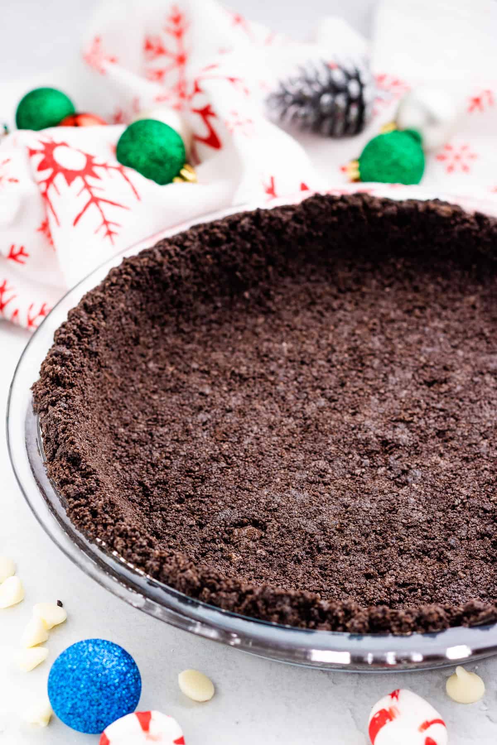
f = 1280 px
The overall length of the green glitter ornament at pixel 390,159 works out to 1.4 inches.
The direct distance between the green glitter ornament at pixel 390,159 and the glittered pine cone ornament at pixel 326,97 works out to 2.3 inches.
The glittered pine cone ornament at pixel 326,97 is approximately 1.5 inches in width.
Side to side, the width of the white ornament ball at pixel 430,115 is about 1.1 inches.
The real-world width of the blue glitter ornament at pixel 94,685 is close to 1.2 inches.
